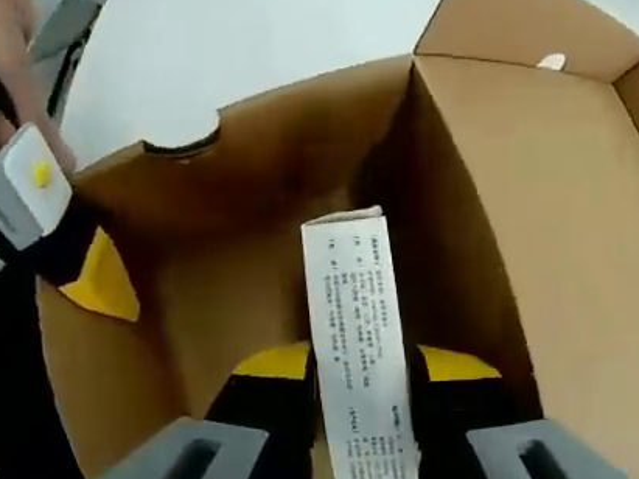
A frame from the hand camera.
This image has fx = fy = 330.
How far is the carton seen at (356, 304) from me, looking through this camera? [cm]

Approximately 9.6 centimeters.

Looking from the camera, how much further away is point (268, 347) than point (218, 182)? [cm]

Something like 3.7 centimeters.

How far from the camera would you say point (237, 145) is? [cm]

I'd estimate 10.0 centimeters.

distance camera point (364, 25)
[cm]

Approximately 19.6 centimeters.

